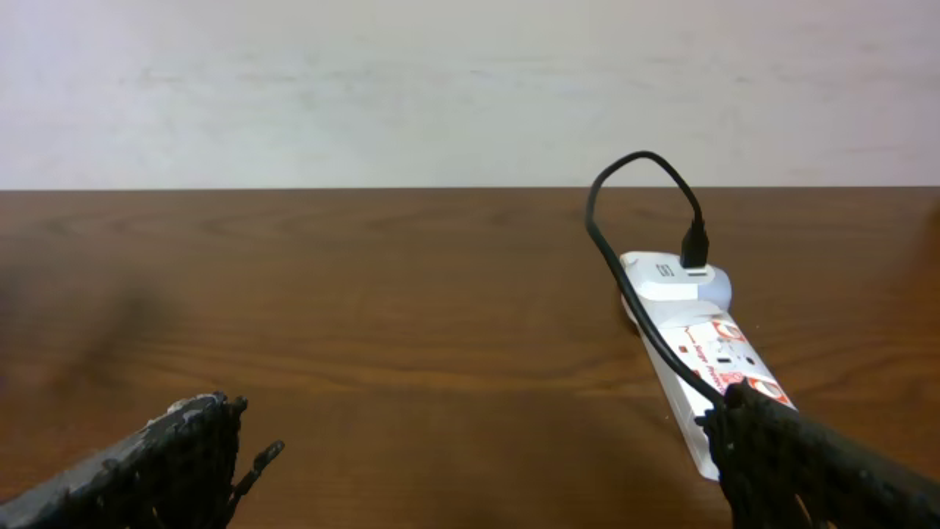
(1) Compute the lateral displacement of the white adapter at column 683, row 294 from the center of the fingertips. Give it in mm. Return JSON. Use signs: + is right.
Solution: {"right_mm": 150}
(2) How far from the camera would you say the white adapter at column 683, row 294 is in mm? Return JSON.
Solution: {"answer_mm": 331}
